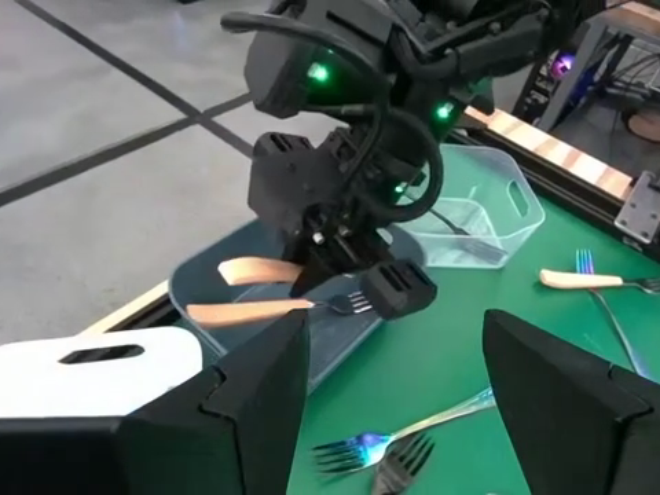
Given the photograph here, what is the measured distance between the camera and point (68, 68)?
227.7cm

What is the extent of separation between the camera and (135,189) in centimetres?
175.0

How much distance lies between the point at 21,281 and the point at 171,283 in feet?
4.41

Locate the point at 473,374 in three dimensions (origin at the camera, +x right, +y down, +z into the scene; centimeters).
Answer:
(13.9, 12.3, 42.0)

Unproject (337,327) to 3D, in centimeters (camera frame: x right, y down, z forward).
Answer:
(0.8, 7.8, 43.2)

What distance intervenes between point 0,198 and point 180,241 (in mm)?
663

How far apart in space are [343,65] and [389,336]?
28.2 cm

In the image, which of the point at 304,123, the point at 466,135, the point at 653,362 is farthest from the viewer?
the point at 304,123

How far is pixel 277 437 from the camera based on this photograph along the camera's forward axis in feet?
0.26

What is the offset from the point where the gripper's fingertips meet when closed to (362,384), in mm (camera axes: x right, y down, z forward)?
(13, 104, 292)

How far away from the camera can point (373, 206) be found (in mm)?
292

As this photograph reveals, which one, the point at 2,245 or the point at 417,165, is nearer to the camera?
the point at 417,165

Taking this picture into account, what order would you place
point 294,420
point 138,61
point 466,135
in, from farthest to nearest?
point 138,61
point 466,135
point 294,420

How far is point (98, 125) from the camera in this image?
6.532ft

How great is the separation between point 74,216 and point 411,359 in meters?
1.56

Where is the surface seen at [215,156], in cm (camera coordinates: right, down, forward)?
(-48.9, -39.2, 194.8)

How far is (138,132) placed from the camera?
199.5cm

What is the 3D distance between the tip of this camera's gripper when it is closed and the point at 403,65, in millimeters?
179

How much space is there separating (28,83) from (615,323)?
8.323 ft

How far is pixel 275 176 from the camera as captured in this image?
283 mm

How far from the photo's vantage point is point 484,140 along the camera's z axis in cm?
70.7

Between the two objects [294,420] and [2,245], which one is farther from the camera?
[2,245]

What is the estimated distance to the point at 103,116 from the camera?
2042 mm

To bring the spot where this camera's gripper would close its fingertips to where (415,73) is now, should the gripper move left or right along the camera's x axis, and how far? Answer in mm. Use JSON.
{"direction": "right", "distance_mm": 30}

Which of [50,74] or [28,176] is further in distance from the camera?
[50,74]

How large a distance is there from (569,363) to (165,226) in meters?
1.69

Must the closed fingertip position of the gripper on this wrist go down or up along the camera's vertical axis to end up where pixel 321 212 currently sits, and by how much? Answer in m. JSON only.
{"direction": "up", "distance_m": 0.042}
